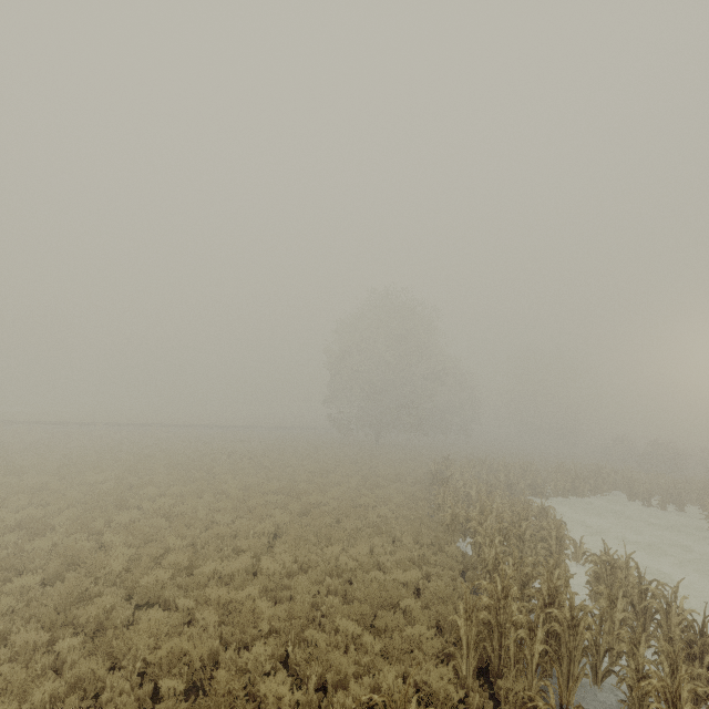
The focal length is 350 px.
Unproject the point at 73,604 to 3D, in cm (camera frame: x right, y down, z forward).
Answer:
(-601, 535, 759)

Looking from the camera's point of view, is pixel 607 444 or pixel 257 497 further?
pixel 607 444

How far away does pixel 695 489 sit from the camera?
24.1 meters

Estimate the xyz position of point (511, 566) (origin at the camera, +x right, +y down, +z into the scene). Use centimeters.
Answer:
(389, 526, 879)

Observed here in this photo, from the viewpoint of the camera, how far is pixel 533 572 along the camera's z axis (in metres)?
8.77

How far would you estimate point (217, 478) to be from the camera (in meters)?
19.2

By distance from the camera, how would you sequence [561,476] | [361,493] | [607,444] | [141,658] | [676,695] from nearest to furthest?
[676,695]
[141,658]
[361,493]
[561,476]
[607,444]

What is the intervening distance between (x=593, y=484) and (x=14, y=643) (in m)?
29.5

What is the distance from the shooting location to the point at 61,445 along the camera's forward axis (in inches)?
915

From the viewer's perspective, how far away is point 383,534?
40.2 ft

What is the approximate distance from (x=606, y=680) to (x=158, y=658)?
8.54 meters

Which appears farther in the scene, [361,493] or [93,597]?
[361,493]

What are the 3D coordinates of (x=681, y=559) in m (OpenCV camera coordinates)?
(14.22, 8.93, 15.40)

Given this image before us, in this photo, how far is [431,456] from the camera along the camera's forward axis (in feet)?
114

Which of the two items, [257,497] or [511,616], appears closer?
[511,616]

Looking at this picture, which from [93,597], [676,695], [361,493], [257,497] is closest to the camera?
[676,695]

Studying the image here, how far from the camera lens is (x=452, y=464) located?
24406 mm

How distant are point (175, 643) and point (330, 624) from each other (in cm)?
301

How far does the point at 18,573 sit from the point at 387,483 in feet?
54.5

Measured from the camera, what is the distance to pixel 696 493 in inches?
939
